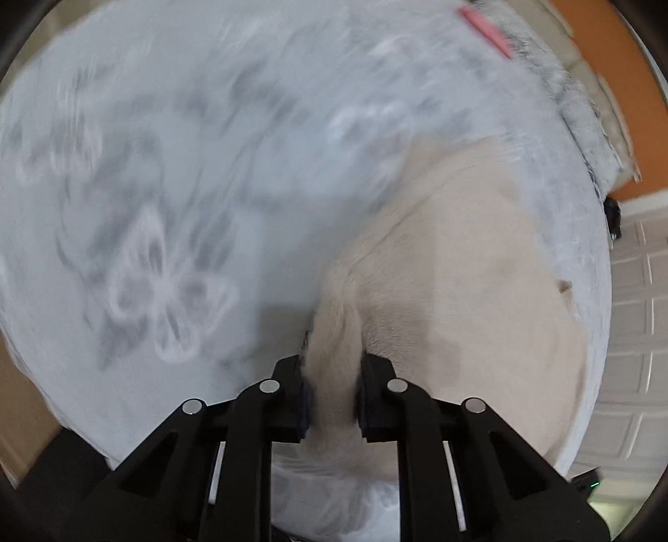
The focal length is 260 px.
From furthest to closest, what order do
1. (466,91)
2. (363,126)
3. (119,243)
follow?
(466,91) → (363,126) → (119,243)

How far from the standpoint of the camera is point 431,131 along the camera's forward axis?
0.622 feet

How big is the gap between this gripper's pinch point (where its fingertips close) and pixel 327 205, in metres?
0.072

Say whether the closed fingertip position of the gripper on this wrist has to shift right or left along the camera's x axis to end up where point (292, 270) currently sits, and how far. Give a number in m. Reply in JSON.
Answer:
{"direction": "left", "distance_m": 0.020}

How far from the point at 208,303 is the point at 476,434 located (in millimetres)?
118

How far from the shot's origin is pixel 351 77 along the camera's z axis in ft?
0.537

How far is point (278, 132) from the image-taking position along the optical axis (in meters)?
0.135

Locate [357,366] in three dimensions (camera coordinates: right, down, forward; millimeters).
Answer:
(10, 40, 101)

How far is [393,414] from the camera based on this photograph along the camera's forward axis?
0.231ft

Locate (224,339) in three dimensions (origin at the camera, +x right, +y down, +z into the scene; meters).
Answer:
(-0.051, 0.032, 0.111)

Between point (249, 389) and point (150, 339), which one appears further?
point (150, 339)

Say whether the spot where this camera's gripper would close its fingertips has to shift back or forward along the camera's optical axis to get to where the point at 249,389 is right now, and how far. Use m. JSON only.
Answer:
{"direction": "back", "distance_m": 0.056}

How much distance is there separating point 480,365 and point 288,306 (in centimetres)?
15.3

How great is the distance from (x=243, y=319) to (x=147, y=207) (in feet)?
0.252

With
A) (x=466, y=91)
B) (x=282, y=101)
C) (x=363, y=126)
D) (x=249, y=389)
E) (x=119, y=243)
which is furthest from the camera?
(x=466, y=91)

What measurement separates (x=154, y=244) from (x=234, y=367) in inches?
2.84

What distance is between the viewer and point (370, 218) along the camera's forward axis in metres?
0.151

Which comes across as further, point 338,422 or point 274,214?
point 274,214

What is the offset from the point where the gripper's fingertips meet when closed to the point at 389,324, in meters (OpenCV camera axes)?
(0.032, -0.005, 0.008)

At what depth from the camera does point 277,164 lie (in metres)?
0.133

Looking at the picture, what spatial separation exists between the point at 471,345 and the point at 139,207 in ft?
0.748

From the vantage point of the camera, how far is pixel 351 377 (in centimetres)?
9.8

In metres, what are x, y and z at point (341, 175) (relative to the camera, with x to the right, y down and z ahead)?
(0.005, -0.058, 0.148)

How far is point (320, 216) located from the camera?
13.9cm

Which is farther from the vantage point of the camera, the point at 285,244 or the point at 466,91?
the point at 466,91

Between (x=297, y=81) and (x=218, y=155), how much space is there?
8.3cm

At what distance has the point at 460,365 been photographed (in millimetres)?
159
